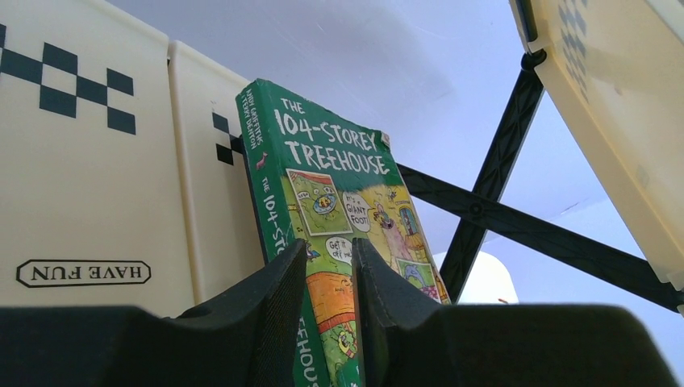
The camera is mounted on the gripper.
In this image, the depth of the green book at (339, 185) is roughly 0.220 m.
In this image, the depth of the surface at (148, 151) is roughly 0.176 m.
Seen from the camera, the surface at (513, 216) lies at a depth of 0.311 m.
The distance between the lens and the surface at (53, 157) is 0.139 m.
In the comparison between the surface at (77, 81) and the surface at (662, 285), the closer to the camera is the surface at (77, 81).
